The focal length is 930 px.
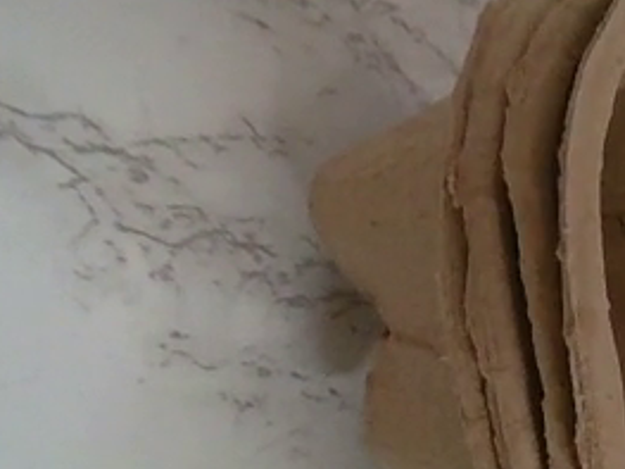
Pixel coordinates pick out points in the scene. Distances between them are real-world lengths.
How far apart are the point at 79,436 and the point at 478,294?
7.3cm

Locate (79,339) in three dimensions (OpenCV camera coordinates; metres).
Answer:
(-0.036, 0.017, 0.151)

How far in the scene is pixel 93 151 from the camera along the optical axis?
15.1 centimetres

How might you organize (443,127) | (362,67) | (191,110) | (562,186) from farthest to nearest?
(362,67) → (191,110) → (443,127) → (562,186)

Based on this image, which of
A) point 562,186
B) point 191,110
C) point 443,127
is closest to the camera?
point 562,186

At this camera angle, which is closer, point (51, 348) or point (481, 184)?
point (481, 184)

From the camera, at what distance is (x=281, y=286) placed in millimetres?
179

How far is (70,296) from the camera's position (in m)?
0.150

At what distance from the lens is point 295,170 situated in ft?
0.588

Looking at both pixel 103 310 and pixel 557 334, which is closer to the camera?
pixel 557 334

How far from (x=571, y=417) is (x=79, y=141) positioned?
0.085m

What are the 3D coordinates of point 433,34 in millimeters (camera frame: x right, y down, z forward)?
(27, -43, 203)

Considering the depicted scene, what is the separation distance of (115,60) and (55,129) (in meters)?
0.015

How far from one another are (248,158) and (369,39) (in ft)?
0.129

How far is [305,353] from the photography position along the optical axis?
18.4 cm

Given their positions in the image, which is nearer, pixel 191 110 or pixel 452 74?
pixel 191 110

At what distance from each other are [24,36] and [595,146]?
0.277ft

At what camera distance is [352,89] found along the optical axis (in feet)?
0.617

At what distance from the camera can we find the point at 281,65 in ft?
0.575

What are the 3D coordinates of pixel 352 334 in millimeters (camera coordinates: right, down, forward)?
(9, 21, 193)

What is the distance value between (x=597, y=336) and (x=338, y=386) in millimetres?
91

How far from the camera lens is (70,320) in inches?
5.90

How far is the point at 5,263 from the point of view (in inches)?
5.61
